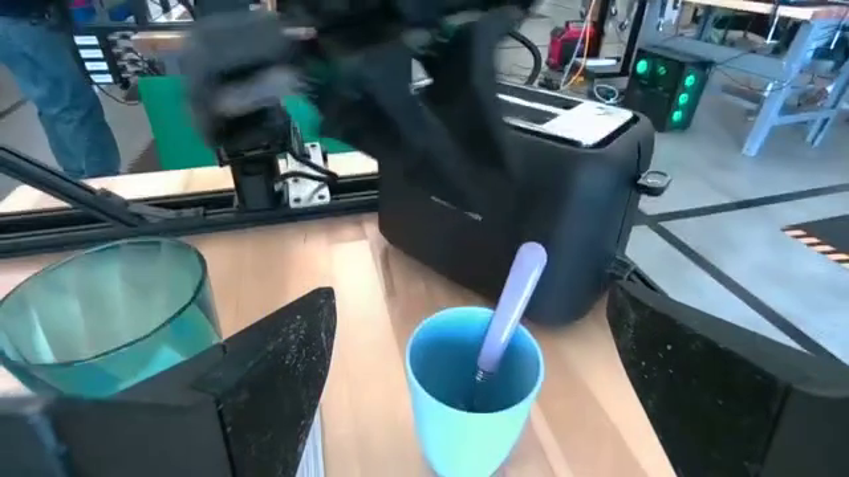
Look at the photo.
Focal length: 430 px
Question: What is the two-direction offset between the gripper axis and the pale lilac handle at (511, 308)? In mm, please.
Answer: 43 to the right, 79 down

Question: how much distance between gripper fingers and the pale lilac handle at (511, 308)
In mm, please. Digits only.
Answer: 165

